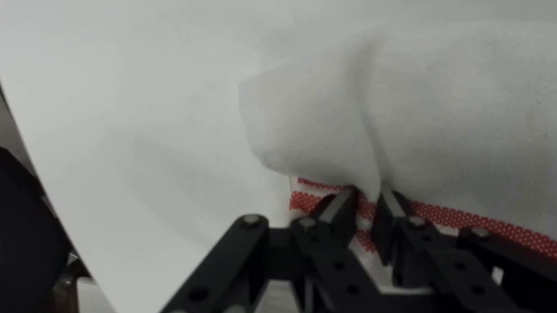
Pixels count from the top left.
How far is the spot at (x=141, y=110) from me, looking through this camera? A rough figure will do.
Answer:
20 centimeters
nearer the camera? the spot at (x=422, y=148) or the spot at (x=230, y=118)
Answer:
The spot at (x=422, y=148)
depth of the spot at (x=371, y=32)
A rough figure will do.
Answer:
15 centimeters
